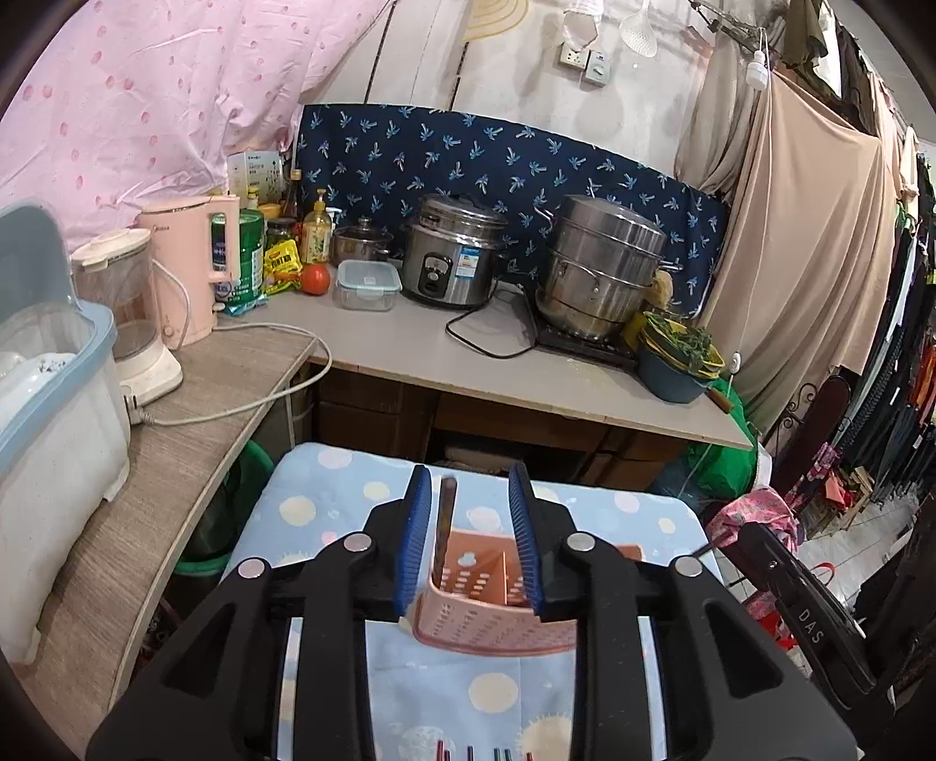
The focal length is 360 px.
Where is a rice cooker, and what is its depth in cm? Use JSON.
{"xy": [456, 244], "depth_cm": 79.7}
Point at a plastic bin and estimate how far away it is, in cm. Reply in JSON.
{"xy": [372, 286], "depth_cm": 75.5}
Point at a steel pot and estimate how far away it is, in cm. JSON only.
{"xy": [355, 242], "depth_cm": 92.3}
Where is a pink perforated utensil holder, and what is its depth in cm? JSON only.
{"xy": [479, 614], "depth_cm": 23.4}
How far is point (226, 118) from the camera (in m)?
0.543
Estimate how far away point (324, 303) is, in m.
0.781
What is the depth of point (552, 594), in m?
0.066
